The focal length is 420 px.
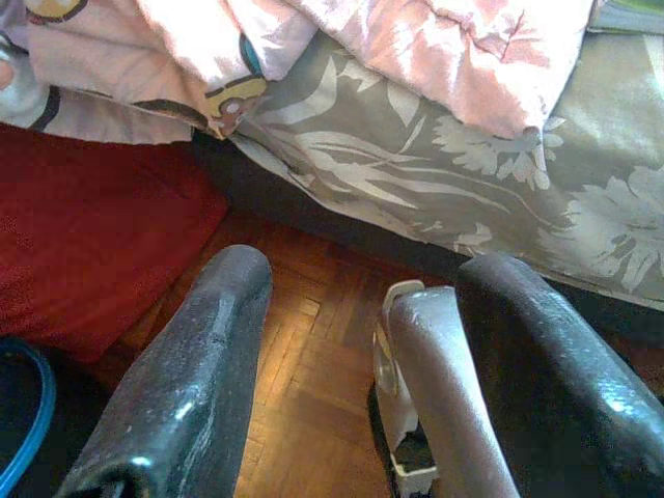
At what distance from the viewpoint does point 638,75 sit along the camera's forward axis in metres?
0.261

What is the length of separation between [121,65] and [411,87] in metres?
0.220

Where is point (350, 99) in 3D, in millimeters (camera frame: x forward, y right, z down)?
(321, 15, -116)

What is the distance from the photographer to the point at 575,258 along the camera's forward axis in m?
0.381

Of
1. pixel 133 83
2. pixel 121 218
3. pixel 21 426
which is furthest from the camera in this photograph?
pixel 121 218

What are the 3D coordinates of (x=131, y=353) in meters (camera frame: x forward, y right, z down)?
(0.680, -0.325, 0.169)

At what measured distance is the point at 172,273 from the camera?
691mm

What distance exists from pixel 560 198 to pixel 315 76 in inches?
8.32

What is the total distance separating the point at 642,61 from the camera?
260 millimetres

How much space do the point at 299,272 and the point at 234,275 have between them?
0.630 m

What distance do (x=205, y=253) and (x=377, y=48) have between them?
1.759 feet

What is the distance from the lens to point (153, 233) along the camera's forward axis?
0.609 metres

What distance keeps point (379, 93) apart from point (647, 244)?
9.98 inches

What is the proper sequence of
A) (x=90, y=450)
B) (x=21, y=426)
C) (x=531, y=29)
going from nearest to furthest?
(x=90, y=450) < (x=531, y=29) < (x=21, y=426)

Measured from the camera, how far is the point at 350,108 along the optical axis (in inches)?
12.92

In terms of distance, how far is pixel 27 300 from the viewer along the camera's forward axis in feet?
1.636

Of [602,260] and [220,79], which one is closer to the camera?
[220,79]

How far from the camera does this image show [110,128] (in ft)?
1.280

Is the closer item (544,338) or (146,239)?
(544,338)

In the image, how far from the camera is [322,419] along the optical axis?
0.625 meters

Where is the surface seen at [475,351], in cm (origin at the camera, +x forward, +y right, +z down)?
(9.4, 3.3, 2.3)

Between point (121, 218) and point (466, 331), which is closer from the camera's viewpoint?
point (466, 331)

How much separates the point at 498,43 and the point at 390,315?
198 mm
